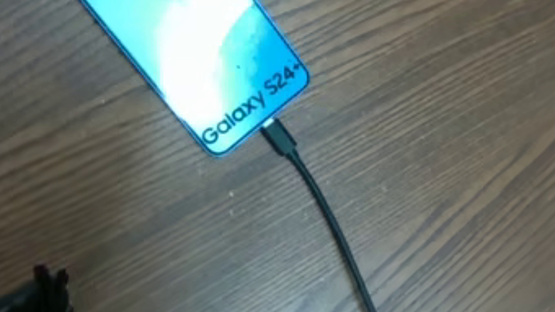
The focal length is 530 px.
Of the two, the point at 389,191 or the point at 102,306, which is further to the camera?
the point at 389,191

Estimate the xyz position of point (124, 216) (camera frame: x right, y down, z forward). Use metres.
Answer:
(-0.084, 0.033, 0.305)

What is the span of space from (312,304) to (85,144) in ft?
0.542

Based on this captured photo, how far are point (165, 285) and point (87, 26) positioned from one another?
15.0 cm

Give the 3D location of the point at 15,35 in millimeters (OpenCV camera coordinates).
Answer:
(-134, -62, 281)

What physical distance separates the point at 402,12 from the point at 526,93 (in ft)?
0.366

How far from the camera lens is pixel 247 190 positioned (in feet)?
1.049

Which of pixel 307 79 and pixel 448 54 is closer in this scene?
pixel 307 79

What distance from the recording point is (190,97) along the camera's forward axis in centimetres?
29.8

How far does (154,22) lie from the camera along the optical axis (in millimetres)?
288

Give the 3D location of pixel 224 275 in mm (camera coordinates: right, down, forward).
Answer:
(-30, 70, 323)

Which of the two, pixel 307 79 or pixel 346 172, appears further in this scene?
pixel 346 172

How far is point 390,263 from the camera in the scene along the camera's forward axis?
1.144ft

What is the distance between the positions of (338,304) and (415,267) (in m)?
0.058

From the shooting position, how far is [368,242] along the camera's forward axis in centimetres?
34.3

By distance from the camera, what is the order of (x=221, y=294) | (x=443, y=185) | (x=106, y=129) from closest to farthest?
(x=106, y=129) → (x=221, y=294) → (x=443, y=185)

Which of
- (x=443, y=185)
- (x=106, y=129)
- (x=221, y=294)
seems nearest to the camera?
(x=106, y=129)

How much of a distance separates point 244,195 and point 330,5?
0.412 ft

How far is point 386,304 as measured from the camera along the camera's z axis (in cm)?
35.1

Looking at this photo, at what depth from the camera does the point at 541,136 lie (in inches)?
14.38

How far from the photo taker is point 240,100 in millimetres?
304

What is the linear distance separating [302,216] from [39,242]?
0.145m

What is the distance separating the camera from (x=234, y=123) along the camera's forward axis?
0.305 meters
